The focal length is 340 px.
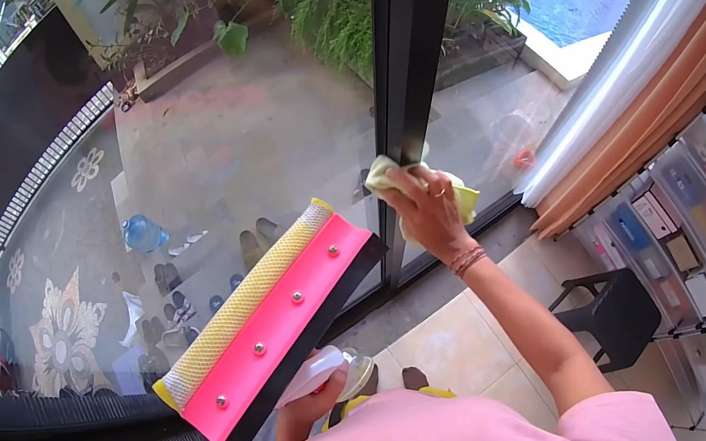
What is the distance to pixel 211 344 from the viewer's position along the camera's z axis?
25.0 centimetres

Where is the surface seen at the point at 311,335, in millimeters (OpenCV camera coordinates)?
(-36, 96, 275)

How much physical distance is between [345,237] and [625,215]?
117.8cm

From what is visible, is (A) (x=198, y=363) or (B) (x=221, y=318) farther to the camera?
(B) (x=221, y=318)

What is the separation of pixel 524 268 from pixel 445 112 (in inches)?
52.62

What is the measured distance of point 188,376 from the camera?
23.3 cm

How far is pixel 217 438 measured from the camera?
21.4 centimetres

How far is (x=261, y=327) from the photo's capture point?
28.0cm

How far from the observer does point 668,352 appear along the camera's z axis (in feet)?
3.172

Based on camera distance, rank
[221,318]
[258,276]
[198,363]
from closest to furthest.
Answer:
[198,363] → [221,318] → [258,276]

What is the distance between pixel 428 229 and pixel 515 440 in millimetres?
295

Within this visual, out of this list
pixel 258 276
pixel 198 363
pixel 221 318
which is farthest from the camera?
pixel 258 276

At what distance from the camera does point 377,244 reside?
0.335 meters

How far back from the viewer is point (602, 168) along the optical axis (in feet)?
3.019

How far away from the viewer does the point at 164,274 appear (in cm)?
195.5

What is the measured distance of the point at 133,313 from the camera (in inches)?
78.07

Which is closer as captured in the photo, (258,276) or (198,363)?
(198,363)

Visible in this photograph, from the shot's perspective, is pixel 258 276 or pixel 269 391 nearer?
pixel 269 391

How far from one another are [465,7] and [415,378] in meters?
2.377

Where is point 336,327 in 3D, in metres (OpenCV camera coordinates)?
(-0.070, 0.421, 1.304)

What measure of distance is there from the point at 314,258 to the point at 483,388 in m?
1.197

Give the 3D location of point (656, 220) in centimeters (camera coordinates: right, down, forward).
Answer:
(101.5, -2.8, 80.3)

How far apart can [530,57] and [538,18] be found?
829mm
